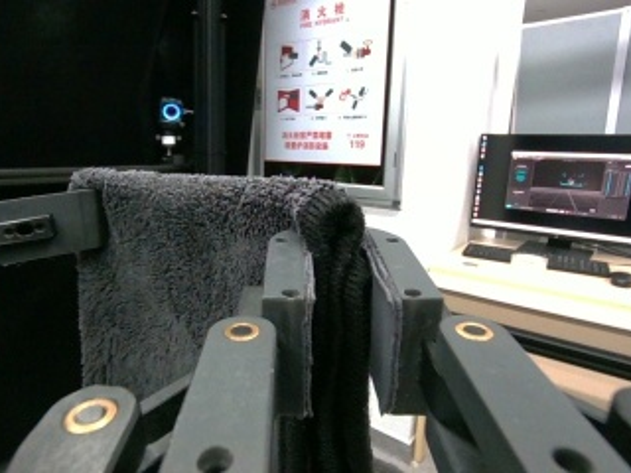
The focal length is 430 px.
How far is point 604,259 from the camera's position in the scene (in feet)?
4.948

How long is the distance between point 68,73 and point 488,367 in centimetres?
139.9

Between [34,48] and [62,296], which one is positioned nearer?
[34,48]

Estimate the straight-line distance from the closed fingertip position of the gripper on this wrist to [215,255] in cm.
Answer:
5.2

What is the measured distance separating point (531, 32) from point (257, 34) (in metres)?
1.086

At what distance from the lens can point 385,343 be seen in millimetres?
83

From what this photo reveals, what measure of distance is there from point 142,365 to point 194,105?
4.651ft

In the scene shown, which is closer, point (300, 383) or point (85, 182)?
point (300, 383)

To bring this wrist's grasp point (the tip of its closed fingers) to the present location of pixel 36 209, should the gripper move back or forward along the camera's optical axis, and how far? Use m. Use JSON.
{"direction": "forward", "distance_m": 0.046}

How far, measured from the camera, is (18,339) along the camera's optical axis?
1273 millimetres

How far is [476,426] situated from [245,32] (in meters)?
1.527

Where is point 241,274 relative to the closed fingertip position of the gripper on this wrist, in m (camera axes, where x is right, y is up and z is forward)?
(-0.028, -0.006, 0.025)

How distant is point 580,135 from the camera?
145.6cm

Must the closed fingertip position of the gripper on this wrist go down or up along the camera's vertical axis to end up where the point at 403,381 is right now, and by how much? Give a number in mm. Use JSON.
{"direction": "down", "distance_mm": 20}

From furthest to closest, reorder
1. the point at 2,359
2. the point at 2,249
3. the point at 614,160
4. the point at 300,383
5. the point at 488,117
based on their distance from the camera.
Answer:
the point at 488,117, the point at 614,160, the point at 2,359, the point at 2,249, the point at 300,383

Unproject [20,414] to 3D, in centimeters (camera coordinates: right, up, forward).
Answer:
(-95.6, -58.0, 133.9)

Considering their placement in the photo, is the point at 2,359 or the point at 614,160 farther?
the point at 614,160

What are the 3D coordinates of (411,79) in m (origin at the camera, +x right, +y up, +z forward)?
(0.290, 0.479, 1.319)

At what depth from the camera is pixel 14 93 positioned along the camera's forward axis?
3.502 feet

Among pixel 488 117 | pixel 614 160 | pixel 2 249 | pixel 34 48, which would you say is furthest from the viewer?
pixel 488 117

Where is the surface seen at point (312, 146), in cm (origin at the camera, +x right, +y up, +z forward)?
(-1.2, 32.5, 155.7)

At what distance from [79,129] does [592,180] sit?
1.628 metres

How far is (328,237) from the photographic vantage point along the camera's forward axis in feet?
0.327

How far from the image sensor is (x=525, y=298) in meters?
1.227

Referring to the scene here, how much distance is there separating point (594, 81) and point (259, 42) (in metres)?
1.221

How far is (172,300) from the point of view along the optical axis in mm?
167

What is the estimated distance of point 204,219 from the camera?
152mm
